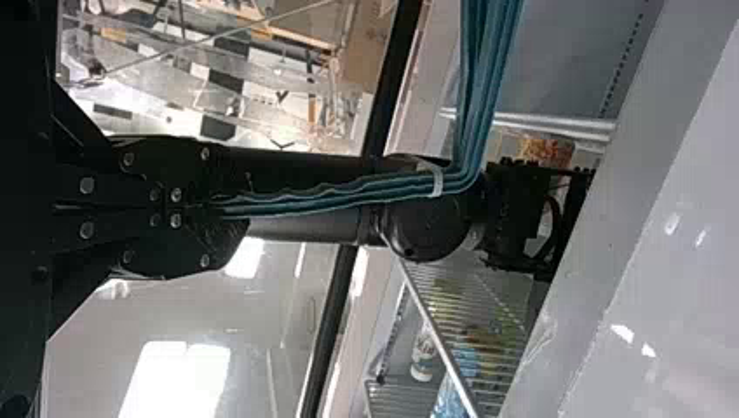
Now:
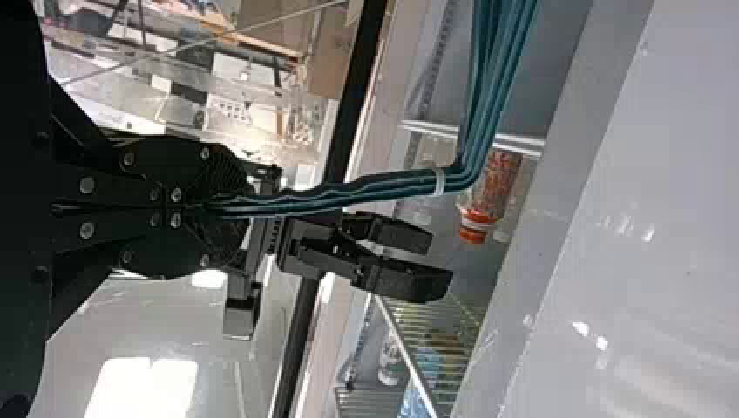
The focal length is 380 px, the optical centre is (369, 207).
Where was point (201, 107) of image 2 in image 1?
[237, 94]
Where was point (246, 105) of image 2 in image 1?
[282, 93]
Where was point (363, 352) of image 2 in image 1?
[395, 346]
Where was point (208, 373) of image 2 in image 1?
[240, 360]
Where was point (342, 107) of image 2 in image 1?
[377, 100]
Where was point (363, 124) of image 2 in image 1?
[398, 117]
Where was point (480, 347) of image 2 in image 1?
[534, 346]
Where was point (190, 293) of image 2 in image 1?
[225, 281]
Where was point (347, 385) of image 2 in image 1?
[378, 379]
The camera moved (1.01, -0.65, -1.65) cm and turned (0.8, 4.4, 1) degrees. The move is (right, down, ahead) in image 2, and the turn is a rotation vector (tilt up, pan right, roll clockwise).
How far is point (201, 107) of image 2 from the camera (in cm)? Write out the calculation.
Same point in image 1: (237, 94)
Lens distortion: small
Corrected for the turn = (237, 94) rotated by (-0.8, -4.4, -1) degrees = (202, 99)
Shift in y = 99 − 107 = -8 px, too small to triangulate
Estimated depth ≈ 62.5 cm
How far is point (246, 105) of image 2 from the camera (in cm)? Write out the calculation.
Same point in image 1: (282, 93)
Lens distortion: small
Corrected for the turn = (282, 93) rotated by (-0.8, -4.4, -1) degrees = (249, 98)
Shift in y = 98 − 105 = -7 px, too small to triangulate
Estimated depth ≈ 64.5 cm
